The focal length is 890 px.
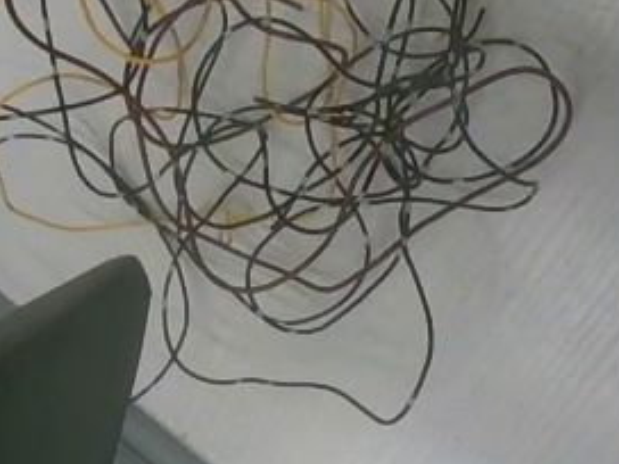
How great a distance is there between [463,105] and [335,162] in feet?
0.151

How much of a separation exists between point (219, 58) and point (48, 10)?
7.1 cm

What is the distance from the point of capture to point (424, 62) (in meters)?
0.260

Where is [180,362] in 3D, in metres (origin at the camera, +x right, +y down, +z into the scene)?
(-0.046, 0.047, 0.329)

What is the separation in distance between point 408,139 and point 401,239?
0.032 m

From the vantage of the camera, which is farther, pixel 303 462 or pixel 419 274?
pixel 303 462

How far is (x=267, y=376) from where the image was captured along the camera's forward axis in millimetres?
314

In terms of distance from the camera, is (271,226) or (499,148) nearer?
(499,148)

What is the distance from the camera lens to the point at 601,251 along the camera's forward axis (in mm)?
250

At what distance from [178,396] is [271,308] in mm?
56

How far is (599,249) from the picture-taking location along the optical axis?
0.821ft

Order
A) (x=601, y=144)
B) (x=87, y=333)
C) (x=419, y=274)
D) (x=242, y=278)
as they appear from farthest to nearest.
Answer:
(x=242, y=278) → (x=419, y=274) → (x=601, y=144) → (x=87, y=333)

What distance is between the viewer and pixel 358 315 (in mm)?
291

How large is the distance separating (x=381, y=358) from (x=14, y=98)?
16.5cm

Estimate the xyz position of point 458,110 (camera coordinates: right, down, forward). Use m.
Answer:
(0.044, -0.037, 0.259)

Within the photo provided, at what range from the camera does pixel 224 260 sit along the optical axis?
1.018 feet

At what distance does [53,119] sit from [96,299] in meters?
0.213

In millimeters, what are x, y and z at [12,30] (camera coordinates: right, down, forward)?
(-107, -73, 327)

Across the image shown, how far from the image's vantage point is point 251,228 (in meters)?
0.301

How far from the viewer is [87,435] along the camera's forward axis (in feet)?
0.423

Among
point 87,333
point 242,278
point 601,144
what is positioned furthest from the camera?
point 242,278

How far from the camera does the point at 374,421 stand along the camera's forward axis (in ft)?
0.980
